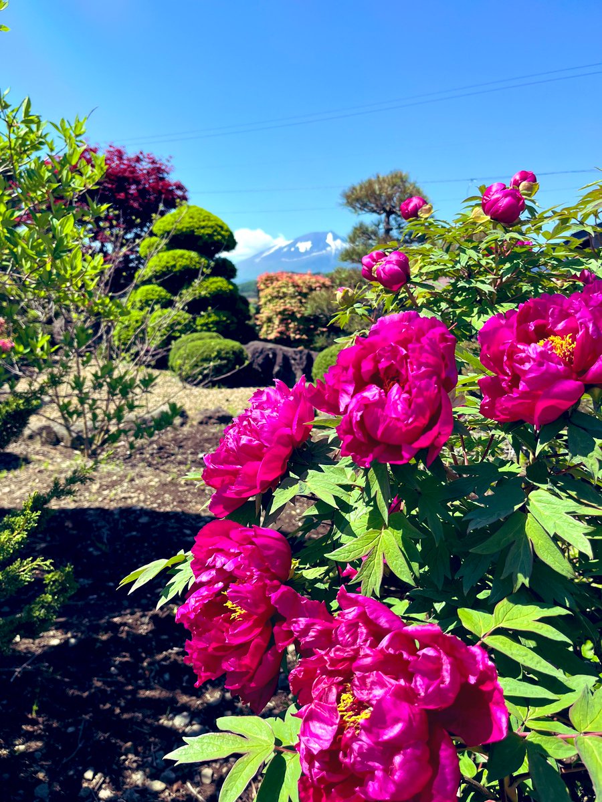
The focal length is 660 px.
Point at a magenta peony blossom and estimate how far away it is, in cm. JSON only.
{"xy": [237, 609], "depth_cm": 64.0}
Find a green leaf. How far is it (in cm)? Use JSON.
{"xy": [209, 747], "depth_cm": 62.1}
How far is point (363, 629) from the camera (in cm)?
59.1
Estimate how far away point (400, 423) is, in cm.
60.4
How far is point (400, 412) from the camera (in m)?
0.60
